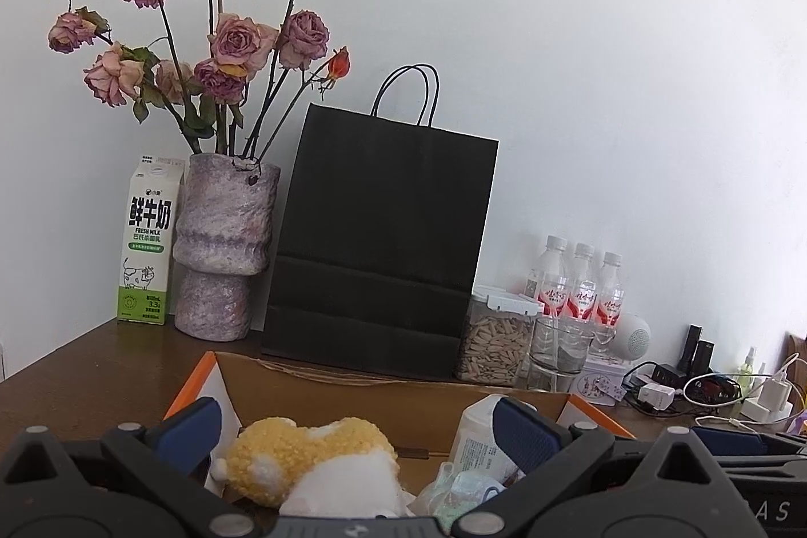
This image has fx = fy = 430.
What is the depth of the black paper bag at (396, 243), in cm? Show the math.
True span ≈ 24.7 cm
Opposite edges: (283, 221), (477, 259)
Span in the image = √((477 - 283)² + (259 - 221)²) = 198 px
Distance from the camera = focal length · true span / span in the image = 430 · 24.7 / 198 = 53.6 cm
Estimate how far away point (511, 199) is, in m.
0.63
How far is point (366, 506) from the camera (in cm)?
17.4
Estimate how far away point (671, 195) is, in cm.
63.6
